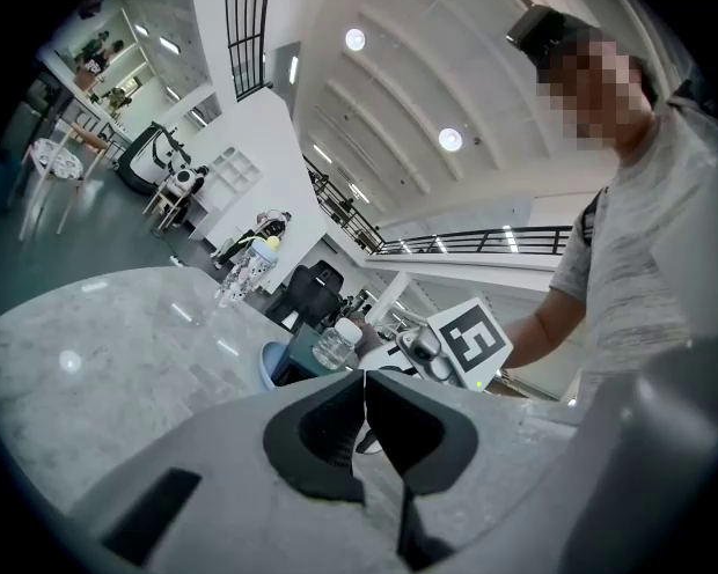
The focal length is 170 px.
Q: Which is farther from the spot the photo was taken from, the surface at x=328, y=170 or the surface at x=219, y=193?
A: The more distant is the surface at x=328, y=170.
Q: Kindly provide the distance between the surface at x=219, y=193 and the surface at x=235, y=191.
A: My estimate is 0.35 m.
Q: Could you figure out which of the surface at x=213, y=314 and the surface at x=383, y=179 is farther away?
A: the surface at x=383, y=179
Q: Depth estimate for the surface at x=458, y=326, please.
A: 0.16 m or so.
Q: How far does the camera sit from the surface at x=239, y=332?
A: The camera is 0.38 m from the surface at x=239, y=332.
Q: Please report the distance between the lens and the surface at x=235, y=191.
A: Its depth is about 2.86 m.
